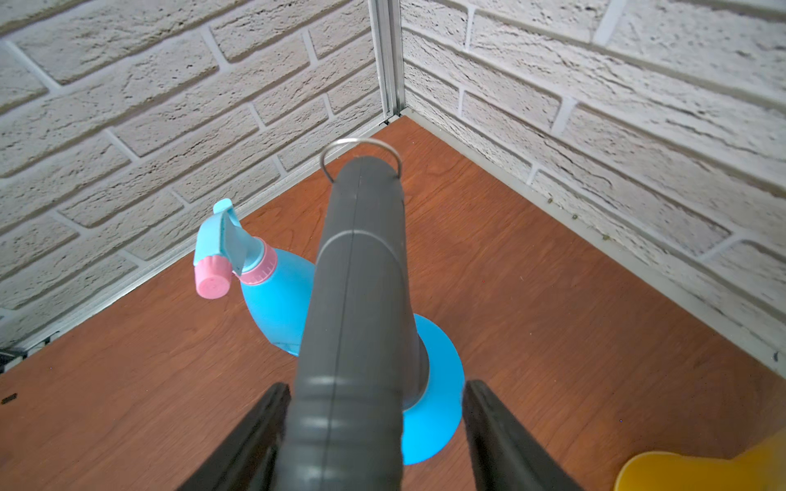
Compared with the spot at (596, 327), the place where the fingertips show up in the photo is lower.
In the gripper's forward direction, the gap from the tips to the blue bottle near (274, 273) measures 5 inches.
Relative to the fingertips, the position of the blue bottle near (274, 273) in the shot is higher.
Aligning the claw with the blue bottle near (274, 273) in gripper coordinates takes 3 inches left and 1 inch down.
